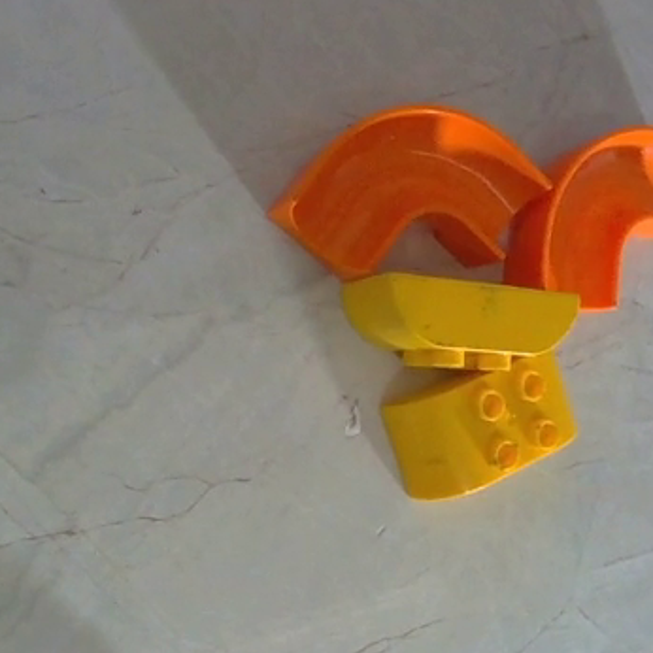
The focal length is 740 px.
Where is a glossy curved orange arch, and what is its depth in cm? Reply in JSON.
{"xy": [431, 163], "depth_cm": 22.0}
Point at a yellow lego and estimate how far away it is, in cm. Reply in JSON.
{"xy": [472, 429], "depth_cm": 22.0}
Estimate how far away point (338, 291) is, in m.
0.226
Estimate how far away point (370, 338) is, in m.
0.223
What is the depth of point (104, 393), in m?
0.202
